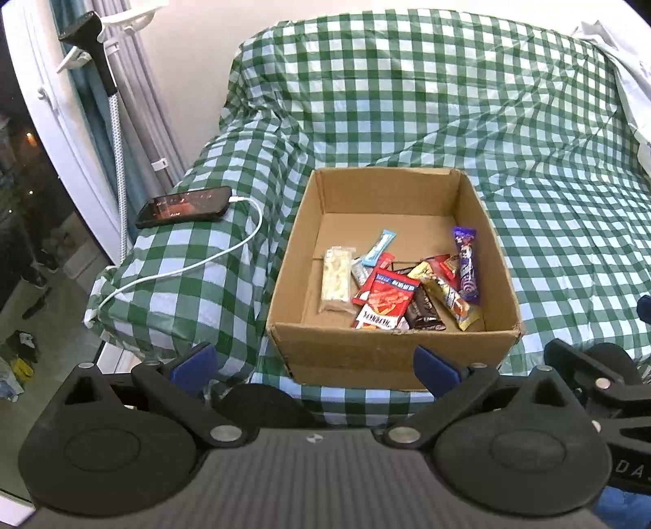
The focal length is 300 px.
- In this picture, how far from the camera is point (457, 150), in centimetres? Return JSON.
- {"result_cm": 67.2}
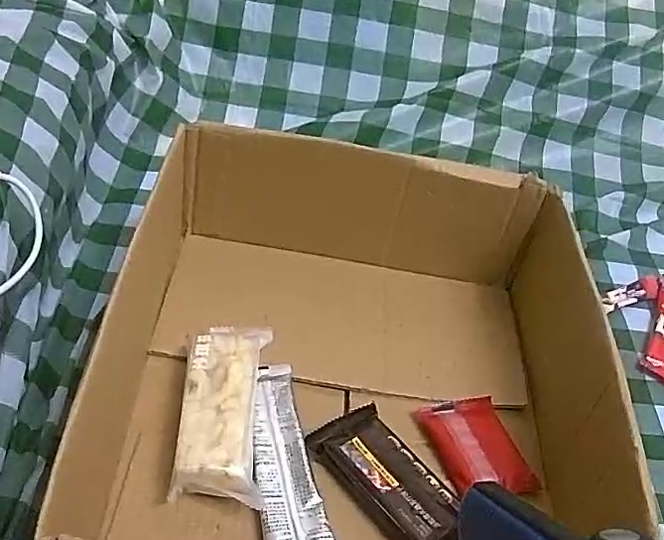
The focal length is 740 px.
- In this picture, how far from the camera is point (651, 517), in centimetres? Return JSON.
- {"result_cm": 32.1}
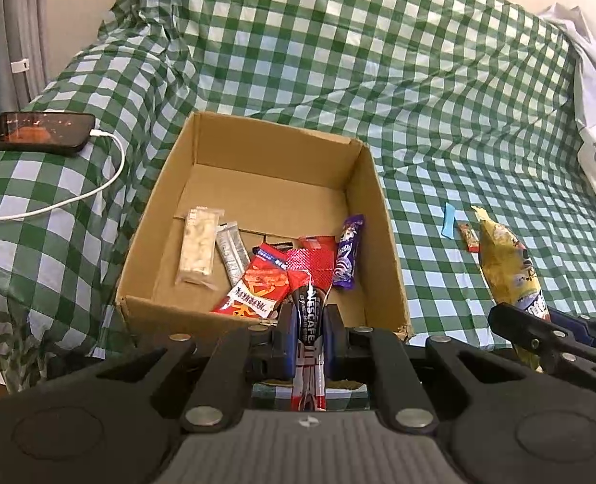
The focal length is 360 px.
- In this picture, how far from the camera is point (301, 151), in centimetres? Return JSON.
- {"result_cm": 56.6}
